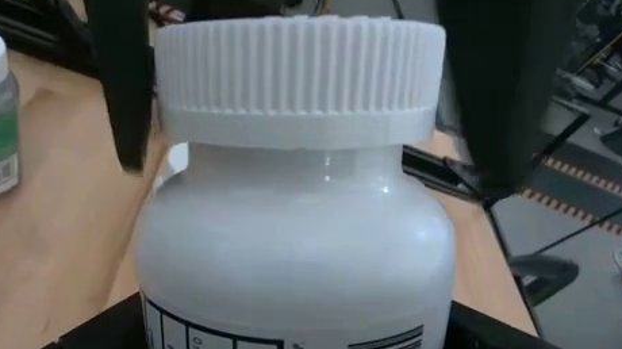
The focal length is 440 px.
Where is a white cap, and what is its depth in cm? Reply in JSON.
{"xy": [300, 81], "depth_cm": 6.2}
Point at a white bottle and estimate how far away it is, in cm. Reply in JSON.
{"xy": [298, 244], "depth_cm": 6.6}
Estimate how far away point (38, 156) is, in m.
0.382
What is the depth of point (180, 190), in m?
0.078
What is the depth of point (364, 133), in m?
0.065
